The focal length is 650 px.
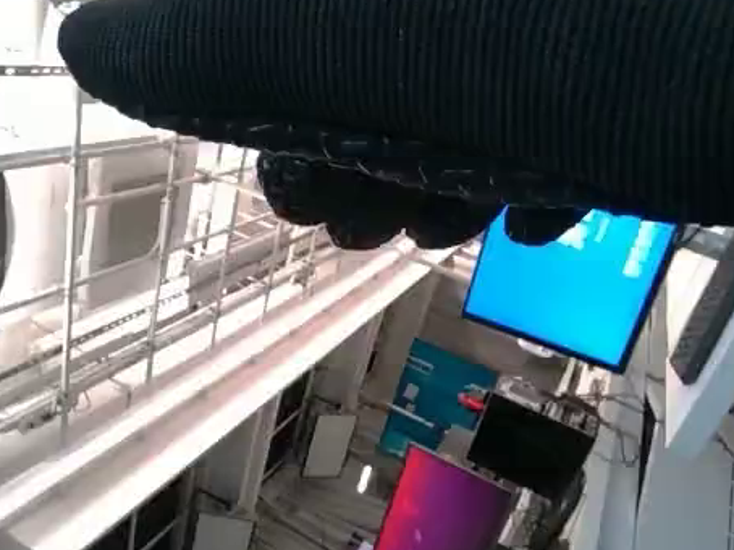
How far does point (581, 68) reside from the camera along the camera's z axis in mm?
59

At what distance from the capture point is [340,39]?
67 millimetres

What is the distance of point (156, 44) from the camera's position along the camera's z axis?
0.08 metres

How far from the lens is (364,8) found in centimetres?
6.6

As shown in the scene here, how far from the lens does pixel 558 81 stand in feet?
0.20

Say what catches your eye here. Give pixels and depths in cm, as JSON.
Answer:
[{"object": "glove", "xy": [497, 70], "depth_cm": 6.2}]

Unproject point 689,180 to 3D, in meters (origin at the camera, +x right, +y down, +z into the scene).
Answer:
(0.029, -0.008, 0.059)

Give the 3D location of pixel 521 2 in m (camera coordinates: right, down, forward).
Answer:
(0.014, -0.025, 0.060)

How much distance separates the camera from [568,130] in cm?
6.1

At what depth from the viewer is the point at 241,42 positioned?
73mm

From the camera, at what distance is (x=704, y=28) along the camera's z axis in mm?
55
